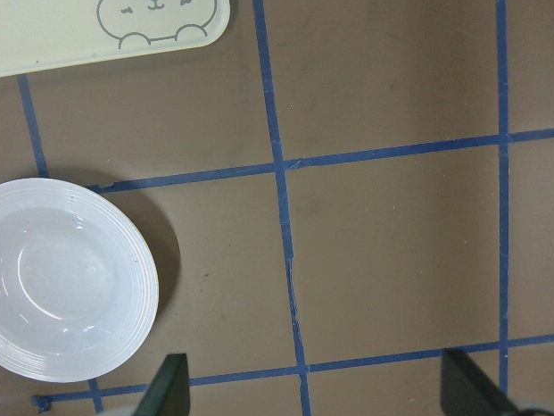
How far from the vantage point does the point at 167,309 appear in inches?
18.39

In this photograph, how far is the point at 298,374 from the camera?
1.589 ft

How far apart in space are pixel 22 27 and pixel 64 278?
25.8 centimetres

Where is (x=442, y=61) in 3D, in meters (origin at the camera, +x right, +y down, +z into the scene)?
(0.165, -0.147, 0.415)

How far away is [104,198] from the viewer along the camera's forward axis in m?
0.408

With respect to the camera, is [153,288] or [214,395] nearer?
[153,288]

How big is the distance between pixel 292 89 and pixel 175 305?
267 millimetres

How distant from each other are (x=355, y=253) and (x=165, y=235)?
0.208m

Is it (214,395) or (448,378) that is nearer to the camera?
(448,378)

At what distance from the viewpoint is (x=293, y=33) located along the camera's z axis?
0.409 metres

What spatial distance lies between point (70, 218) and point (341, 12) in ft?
1.114

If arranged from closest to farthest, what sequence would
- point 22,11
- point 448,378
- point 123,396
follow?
point 448,378 → point 22,11 → point 123,396

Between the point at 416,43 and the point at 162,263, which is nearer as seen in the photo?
the point at 416,43

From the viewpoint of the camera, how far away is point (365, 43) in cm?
41.1

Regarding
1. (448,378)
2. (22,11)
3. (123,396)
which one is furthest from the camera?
(123,396)

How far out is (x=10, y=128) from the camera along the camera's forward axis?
42.5 cm

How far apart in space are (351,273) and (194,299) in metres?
0.177

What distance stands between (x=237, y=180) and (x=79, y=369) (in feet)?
0.879

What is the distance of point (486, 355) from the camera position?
1.580 feet

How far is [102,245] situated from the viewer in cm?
44.0

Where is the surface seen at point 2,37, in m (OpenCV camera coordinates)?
(-0.268, -0.167, 0.406)

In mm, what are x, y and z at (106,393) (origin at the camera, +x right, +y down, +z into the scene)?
(-201, 218, 488)

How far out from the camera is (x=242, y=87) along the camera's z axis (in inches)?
16.49
